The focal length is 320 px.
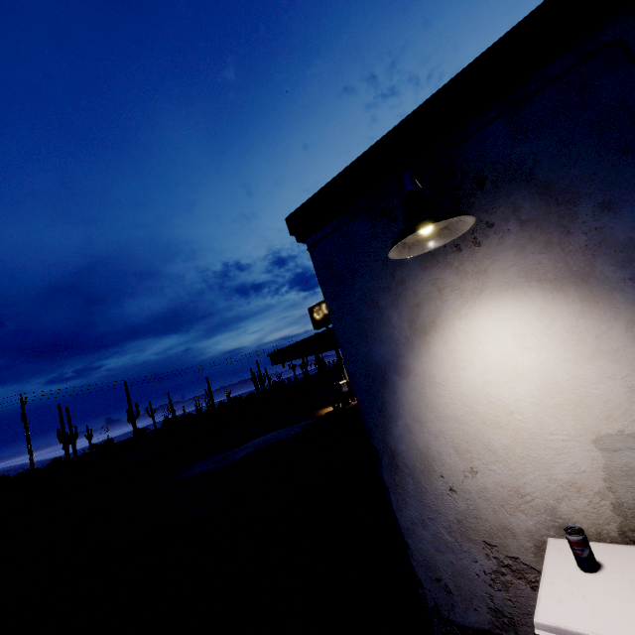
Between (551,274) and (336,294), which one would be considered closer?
(551,274)

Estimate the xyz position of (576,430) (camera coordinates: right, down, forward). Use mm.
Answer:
(1428, 620, 1747)

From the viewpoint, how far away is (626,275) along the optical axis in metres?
1.57

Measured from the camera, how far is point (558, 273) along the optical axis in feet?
5.73

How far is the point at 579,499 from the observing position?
1.76 metres

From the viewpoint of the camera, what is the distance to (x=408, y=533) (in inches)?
97.7

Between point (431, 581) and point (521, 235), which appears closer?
point (521, 235)

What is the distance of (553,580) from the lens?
5.14 feet

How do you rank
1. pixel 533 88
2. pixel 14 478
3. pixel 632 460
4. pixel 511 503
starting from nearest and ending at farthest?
pixel 632 460 → pixel 533 88 → pixel 511 503 → pixel 14 478

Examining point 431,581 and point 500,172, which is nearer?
point 500,172

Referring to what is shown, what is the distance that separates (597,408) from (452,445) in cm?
86

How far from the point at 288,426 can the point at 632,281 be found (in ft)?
67.4

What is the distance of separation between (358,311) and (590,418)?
157 centimetres

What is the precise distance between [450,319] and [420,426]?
0.82 metres

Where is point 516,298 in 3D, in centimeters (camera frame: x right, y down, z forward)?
(118, -11, 188)

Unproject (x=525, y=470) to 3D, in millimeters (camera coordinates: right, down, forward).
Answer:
(1260, 929, 1925)

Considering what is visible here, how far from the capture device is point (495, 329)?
1.97m

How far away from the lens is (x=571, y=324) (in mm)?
1727

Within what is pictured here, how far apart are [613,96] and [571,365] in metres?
1.35

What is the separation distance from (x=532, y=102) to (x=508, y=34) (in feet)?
1.27

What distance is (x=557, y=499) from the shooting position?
183 centimetres

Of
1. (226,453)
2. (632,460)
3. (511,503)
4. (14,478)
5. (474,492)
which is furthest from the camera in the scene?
(14,478)

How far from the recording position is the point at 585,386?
1707 mm
